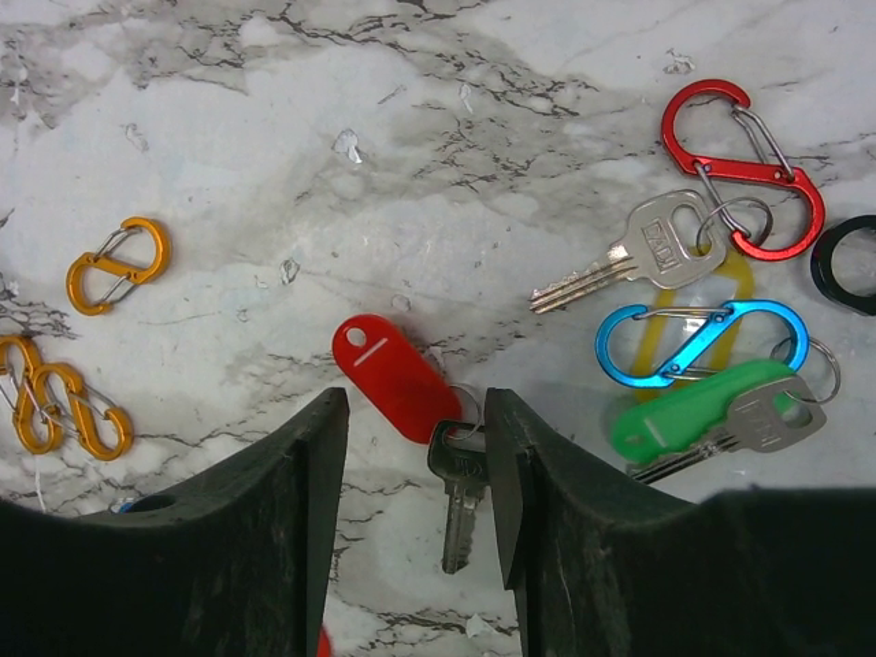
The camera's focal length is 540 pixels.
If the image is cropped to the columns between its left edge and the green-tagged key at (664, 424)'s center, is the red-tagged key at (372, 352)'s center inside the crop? yes
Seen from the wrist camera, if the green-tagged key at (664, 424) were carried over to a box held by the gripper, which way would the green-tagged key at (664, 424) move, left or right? left
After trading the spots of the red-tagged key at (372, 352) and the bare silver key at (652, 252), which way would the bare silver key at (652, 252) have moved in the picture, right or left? left
